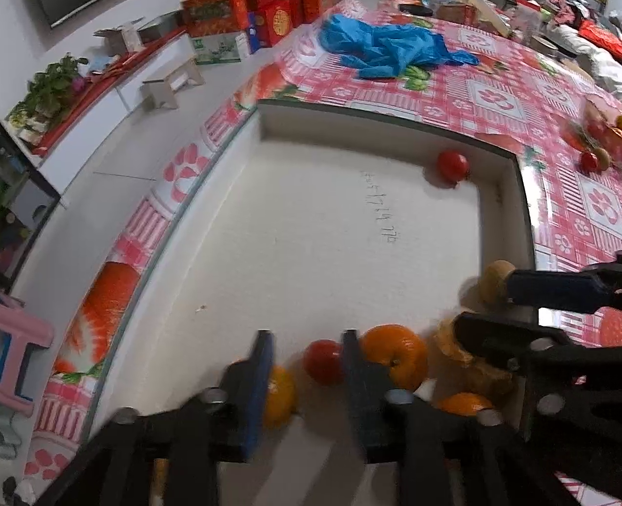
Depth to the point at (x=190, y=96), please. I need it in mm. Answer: around 1332 millimeters
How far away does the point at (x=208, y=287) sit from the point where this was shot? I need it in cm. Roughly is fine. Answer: around 18 centimeters
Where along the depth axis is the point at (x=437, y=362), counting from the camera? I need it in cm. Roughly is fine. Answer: around 15 centimeters
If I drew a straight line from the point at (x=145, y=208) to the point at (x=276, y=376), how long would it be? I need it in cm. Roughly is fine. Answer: around 13 centimeters
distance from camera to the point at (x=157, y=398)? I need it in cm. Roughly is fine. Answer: around 14 centimeters
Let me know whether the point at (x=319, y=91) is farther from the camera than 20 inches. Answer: no
